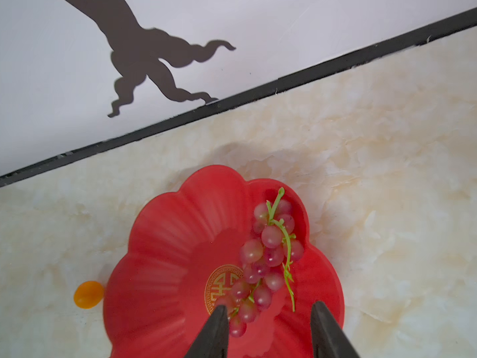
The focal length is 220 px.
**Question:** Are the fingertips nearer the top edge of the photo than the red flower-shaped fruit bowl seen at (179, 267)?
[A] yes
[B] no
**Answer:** [B] no

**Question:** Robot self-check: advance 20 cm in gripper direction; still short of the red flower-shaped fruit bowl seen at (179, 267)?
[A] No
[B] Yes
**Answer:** [A] No

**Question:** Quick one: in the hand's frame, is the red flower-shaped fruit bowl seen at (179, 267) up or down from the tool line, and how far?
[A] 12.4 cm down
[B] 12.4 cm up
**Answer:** [A] 12.4 cm down

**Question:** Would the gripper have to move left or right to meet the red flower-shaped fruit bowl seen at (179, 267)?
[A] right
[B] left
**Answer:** [B] left

